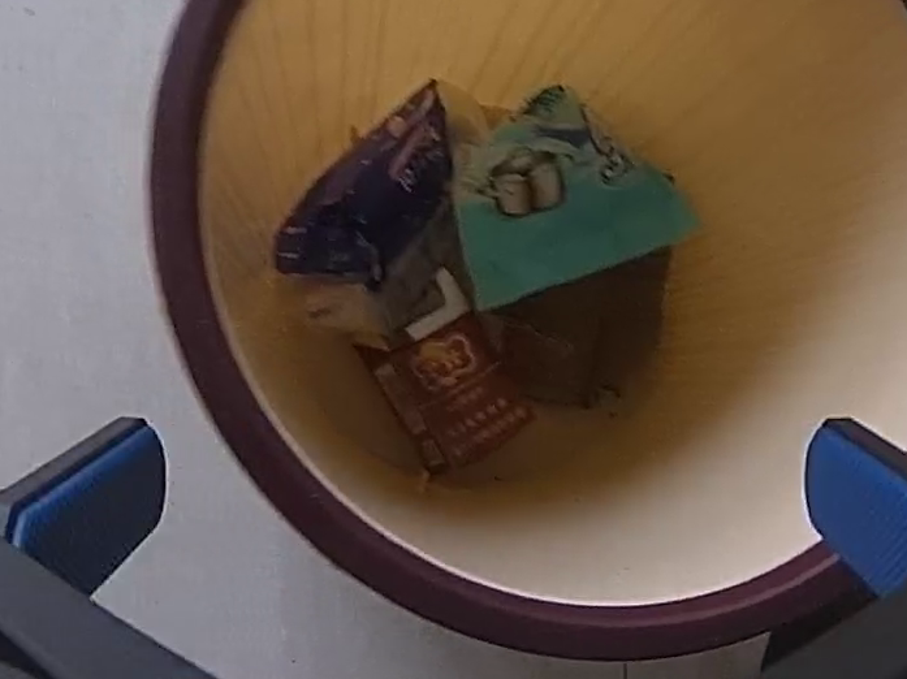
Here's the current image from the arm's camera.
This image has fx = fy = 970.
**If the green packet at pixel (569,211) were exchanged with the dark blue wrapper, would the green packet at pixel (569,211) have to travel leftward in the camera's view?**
Yes.

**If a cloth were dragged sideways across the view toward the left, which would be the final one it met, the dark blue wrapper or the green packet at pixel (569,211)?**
The dark blue wrapper.

